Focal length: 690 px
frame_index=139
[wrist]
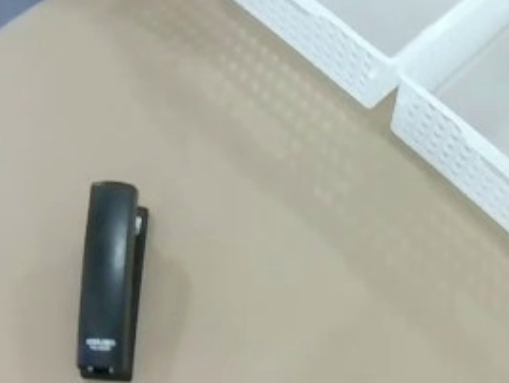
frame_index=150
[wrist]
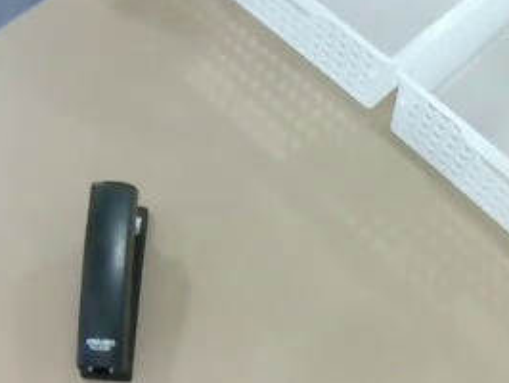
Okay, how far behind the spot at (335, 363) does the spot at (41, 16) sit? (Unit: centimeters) around 11.7 centimetres
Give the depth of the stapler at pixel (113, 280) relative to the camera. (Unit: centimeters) around 40.0 centimetres
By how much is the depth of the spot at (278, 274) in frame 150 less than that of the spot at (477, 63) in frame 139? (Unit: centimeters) 9.4 centimetres
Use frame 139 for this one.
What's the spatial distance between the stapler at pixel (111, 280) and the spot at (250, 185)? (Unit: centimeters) around 13.3 centimetres
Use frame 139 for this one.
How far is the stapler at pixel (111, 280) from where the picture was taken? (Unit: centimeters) around 40.0 centimetres
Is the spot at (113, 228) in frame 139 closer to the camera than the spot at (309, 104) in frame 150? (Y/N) Y
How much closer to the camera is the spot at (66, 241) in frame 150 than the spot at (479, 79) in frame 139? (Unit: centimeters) 8.6 centimetres
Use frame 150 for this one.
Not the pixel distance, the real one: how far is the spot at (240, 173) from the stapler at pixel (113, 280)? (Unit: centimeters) around 13.4 centimetres
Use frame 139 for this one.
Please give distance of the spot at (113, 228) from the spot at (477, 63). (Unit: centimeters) around 33.2 centimetres
